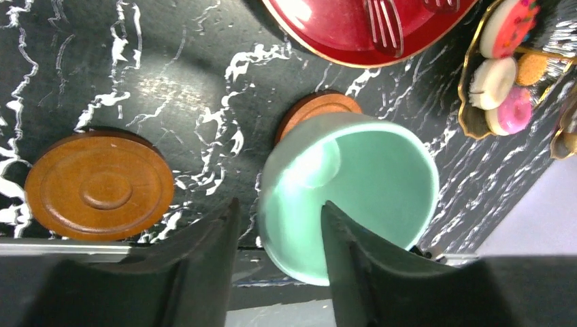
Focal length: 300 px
Please report the distance between the lens and point 48,26. No need to be exact. Use a full sentence.
Point 48,26 is at a depth of 187 millimeters.
Does the camera see point 214,110 at a greater distance than point 488,208? Yes or no?
No.
Range to point 316,73? No need to be exact. Use a full sentence.
In camera coordinates, point 316,73 has a depth of 293 millimeters.
Is point 120,206 nearer the camera than point 15,31 is? Yes or no?
No.
I need to know if point 76,86 is closer than 400 millimeters to the camera. Yes or no?
Yes.
Estimate the distance that separates point 48,26 and point 488,208. No need to be exact. Use a full sentence.
The Euclidean distance from point 48,26 to point 488,208 measures 839 millimeters.
What distance separates point 316,73 from point 76,86? No need to be exact. Use a full sentence.
Point 316,73 and point 76,86 are 203 millimeters apart.
